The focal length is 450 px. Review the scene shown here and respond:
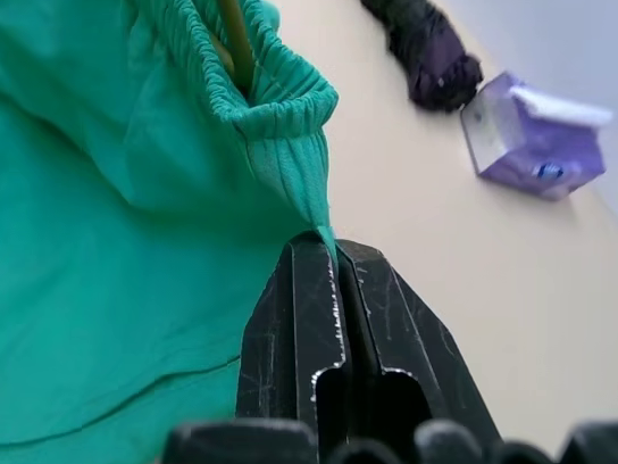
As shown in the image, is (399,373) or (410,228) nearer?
(399,373)

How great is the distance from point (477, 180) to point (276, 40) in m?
0.389

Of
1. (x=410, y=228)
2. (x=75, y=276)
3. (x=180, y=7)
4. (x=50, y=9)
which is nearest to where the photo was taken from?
(x=180, y=7)

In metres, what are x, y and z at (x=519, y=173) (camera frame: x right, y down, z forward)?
(0.206, -0.057, 0.444)

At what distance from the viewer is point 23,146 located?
221 millimetres

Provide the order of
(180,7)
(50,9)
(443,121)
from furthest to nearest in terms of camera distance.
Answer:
1. (443,121)
2. (50,9)
3. (180,7)

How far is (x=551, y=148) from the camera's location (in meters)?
0.436

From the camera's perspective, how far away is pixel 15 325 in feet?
0.625

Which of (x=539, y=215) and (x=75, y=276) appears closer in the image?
(x=75, y=276)

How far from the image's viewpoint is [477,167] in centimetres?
45.0

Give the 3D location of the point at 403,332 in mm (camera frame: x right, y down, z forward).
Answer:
(13, 14, 64)

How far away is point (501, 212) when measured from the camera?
43.9cm

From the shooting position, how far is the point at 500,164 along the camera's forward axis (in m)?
0.437

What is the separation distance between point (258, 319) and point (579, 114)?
0.472 metres

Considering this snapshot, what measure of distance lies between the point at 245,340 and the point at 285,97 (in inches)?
2.21

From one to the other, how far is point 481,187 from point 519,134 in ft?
0.192

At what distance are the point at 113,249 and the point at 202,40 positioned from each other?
14.4 cm

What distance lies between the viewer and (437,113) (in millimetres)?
473

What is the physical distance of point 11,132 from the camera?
0.722ft

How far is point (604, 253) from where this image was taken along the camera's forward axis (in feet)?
1.613

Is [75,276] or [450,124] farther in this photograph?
[450,124]

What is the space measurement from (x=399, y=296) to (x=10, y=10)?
0.199 m

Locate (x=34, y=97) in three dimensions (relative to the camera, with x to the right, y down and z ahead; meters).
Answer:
(-0.132, -0.065, 0.210)
